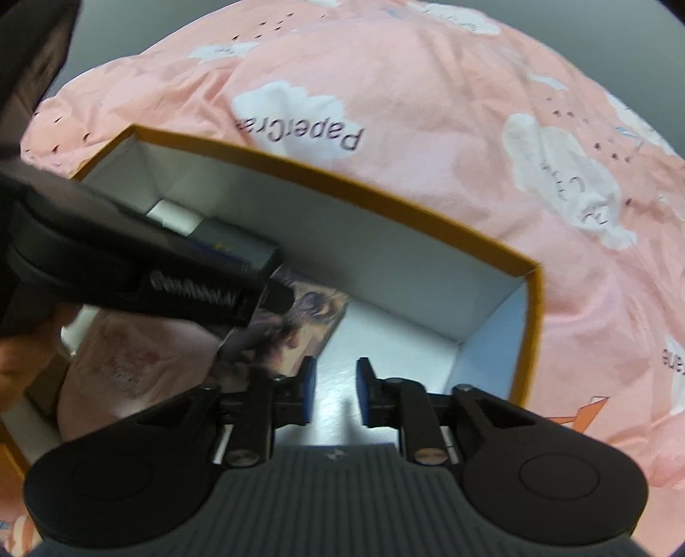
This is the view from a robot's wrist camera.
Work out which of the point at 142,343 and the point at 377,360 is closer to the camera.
point at 142,343
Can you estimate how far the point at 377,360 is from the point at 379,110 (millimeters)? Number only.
206
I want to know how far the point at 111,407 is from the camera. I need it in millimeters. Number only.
143
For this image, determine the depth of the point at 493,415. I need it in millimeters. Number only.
72
